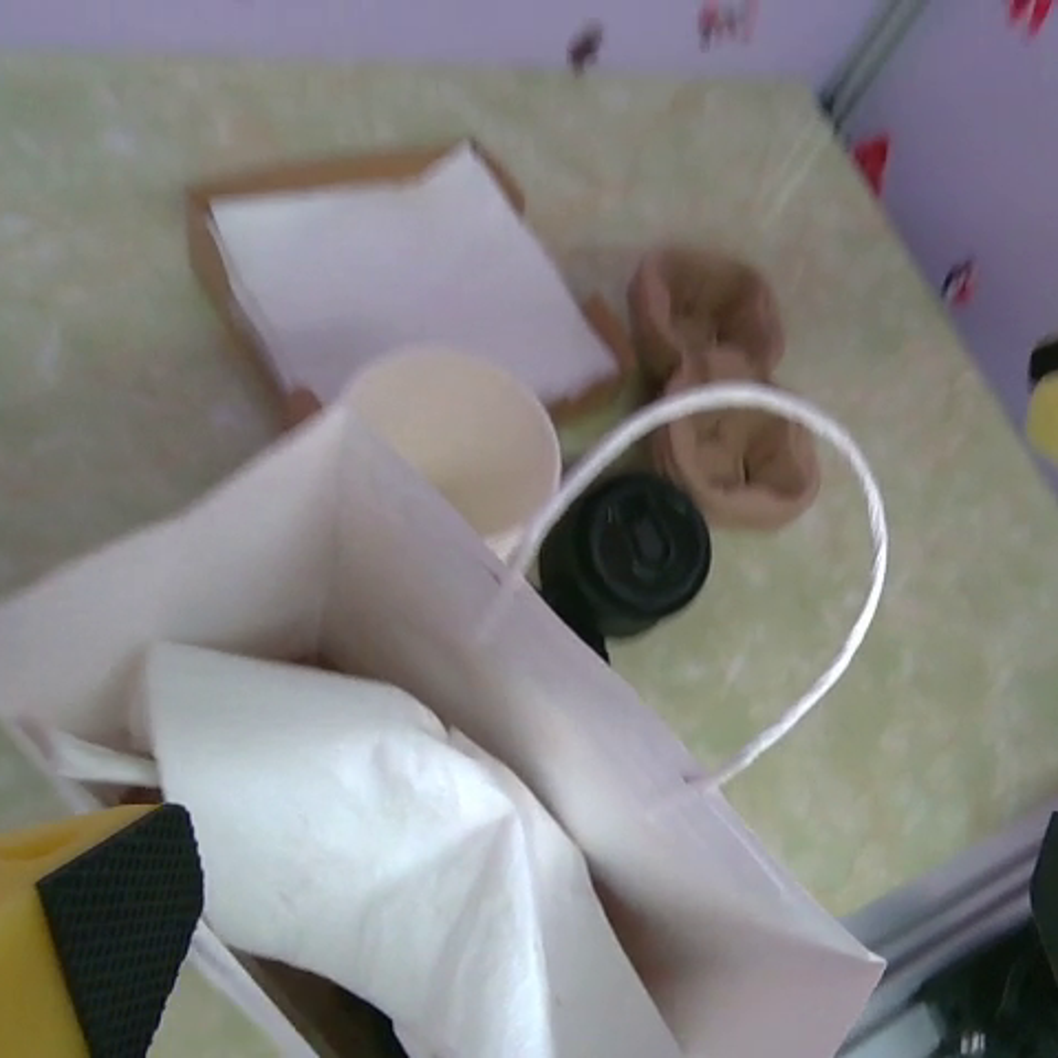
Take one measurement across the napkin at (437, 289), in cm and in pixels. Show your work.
Actual span ~ 20.4 cm
Edges: (256, 330), (551, 264)
Span in the image = sqrt((551 - 256)**2 + (330 - 264)**2) = 302 px
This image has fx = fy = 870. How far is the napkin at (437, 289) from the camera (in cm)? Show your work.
Depth = focal length * actual span / span in the image = 870 * 20.4 / 302 = 58.8 cm
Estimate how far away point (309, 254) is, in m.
0.55
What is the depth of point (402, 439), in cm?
37.4
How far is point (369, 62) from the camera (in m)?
0.68
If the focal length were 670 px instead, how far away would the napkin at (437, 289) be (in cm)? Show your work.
Depth = focal length * actual span / span in the image = 670 * 20.4 / 302 = 45.3 cm
